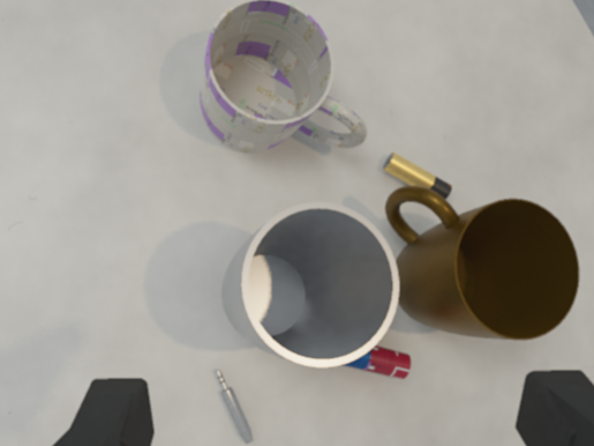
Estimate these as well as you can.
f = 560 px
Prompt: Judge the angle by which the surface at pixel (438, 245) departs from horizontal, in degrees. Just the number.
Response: 89

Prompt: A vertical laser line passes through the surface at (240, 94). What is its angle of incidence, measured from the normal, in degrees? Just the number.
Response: 0

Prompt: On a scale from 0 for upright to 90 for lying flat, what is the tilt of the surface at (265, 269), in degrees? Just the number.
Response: 90

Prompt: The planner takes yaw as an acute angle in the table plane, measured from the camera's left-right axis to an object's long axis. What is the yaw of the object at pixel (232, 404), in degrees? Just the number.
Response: 65

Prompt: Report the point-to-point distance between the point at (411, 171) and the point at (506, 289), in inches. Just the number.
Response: 4.1

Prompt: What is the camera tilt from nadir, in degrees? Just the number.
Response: 19

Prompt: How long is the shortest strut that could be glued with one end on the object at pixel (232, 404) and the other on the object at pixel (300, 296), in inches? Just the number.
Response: 1.1

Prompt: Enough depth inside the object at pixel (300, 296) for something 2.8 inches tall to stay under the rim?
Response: yes

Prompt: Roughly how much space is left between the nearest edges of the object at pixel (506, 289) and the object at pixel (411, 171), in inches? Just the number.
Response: 0.9

